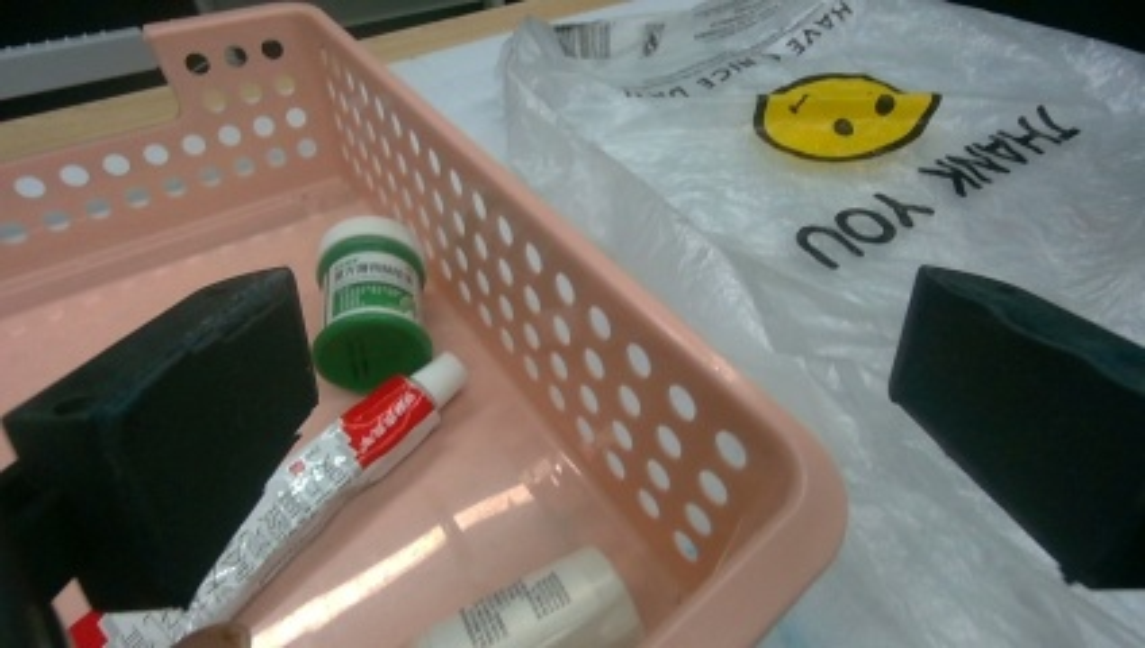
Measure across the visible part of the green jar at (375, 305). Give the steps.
Physical size ≈ 3.2 cm
Opposite edges: (322, 305), (419, 305)
Size in pixels = 419 − 322 = 97 px
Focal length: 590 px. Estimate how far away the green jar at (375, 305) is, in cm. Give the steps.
Distance from the camera = focal length × physical size ÷ size in pixels = 590 × 3.2 ÷ 97 = 19.5 cm
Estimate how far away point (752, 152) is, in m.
0.32
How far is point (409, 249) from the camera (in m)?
0.22
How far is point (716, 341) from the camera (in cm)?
23.7
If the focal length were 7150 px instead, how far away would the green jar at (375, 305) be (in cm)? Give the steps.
Distance from the camera = focal length × physical size ÷ size in pixels = 7150 × 3.2 ÷ 97 = 235.9 cm
